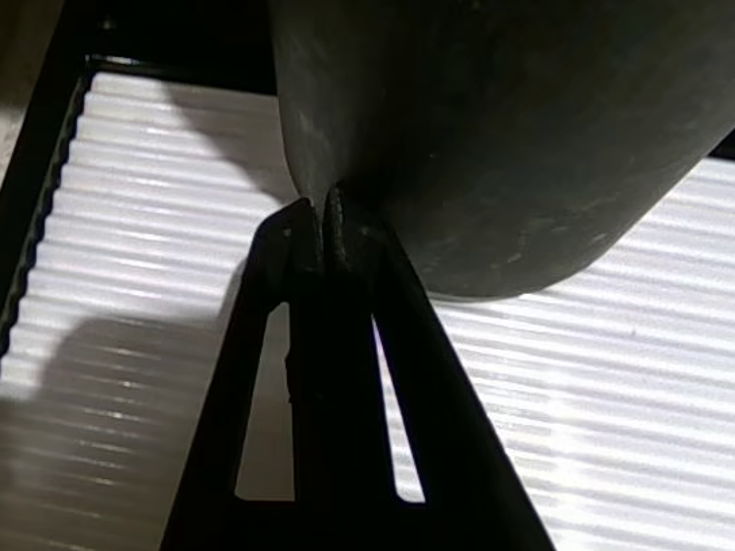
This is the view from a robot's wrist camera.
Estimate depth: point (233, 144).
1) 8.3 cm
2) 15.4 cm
2
